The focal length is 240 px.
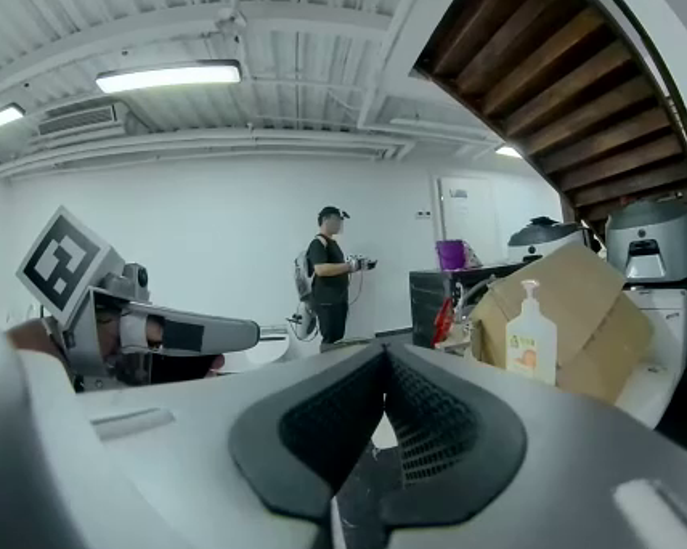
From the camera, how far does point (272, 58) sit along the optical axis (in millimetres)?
1556

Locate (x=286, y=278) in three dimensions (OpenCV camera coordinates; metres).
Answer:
(-0.630, 0.051, 2.727)

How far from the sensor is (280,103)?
7.177 feet

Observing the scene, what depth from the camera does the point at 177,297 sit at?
2.576m

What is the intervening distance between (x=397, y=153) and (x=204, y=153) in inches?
92.24

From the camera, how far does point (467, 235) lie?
2.978 metres

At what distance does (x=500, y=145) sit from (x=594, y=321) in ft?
9.822

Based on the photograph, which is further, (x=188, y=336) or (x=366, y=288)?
(x=366, y=288)

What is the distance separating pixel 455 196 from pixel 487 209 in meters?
0.573

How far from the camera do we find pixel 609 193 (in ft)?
4.265

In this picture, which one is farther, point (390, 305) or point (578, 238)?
point (390, 305)

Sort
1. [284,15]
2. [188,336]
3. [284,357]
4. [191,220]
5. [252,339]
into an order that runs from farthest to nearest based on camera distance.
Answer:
1. [191,220]
2. [284,357]
3. [284,15]
4. [252,339]
5. [188,336]

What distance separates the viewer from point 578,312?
46.7 centimetres

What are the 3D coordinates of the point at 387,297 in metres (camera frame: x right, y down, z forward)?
(0.512, 0.282, 2.846)

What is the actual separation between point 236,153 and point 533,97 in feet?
9.921

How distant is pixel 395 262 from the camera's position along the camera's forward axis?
286.6 cm

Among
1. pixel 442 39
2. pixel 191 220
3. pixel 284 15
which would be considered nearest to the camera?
pixel 284 15

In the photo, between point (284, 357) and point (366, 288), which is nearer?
point (284, 357)

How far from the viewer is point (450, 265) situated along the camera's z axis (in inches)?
49.88

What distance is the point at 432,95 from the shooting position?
1684mm

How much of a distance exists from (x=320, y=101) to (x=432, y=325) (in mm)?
2414

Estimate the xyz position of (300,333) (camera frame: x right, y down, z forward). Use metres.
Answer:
(-0.456, 0.624, 2.629)

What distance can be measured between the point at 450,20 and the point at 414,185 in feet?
6.600
